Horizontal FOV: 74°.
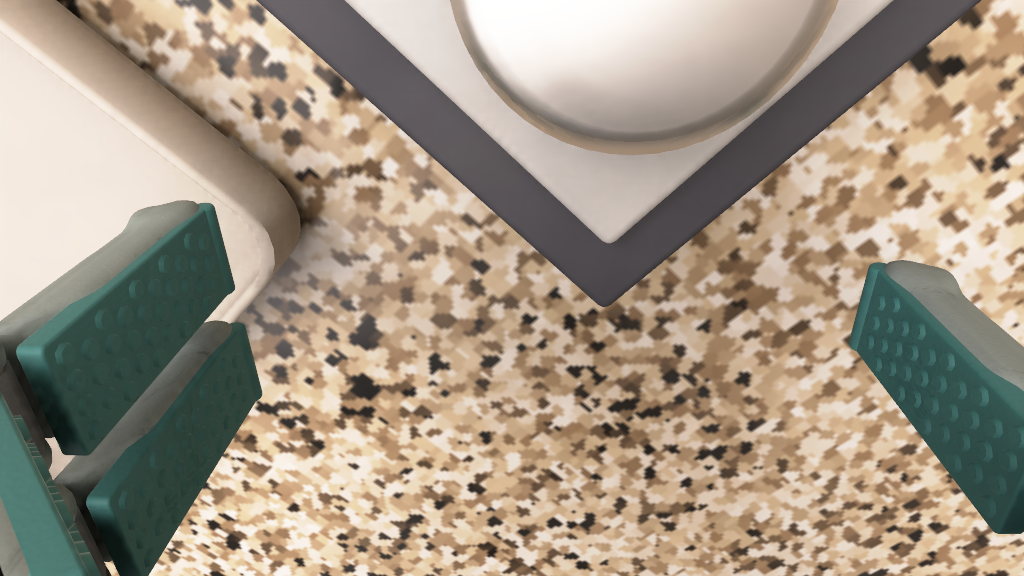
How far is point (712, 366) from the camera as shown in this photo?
0.201 m

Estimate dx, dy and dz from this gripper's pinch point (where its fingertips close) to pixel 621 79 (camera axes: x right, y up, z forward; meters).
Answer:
(0.006, 0.027, -0.056)

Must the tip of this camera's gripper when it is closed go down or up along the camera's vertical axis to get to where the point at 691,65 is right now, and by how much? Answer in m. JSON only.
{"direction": "up", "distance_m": 0.028}

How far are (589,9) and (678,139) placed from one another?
0.018m

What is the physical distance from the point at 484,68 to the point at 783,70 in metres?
0.034

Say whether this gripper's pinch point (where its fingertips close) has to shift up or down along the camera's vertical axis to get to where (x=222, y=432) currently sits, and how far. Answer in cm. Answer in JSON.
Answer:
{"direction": "down", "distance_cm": 2.4}

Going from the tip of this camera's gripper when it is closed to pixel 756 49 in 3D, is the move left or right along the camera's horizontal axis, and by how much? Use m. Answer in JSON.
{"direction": "right", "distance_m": 0.021}

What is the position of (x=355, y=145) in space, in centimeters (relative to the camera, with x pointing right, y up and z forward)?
(-4.0, 3.7, 17.4)

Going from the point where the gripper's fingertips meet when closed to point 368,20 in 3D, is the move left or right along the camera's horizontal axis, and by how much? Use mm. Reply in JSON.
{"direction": "left", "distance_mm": 28}

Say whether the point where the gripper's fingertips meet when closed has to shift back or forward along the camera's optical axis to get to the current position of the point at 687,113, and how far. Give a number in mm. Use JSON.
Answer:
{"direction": "back", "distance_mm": 55}

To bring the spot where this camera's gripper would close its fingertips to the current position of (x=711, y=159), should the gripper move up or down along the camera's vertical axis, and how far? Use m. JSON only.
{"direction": "up", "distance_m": 0.025}

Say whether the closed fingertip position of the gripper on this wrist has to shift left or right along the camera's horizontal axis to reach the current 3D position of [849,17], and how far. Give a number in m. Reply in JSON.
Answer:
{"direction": "right", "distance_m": 0.044}

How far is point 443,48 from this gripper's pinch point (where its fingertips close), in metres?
0.052

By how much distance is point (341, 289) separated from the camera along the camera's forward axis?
0.641ft

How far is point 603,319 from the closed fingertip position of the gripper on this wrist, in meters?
0.066

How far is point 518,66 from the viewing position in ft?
0.251

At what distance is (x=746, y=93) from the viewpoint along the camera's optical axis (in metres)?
0.076

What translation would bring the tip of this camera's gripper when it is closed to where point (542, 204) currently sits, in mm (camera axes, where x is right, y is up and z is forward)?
(-1, 18, -12)

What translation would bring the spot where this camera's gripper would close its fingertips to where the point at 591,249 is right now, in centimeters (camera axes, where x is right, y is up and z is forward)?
(0.9, 1.0, -0.8)

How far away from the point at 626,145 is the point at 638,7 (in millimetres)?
15
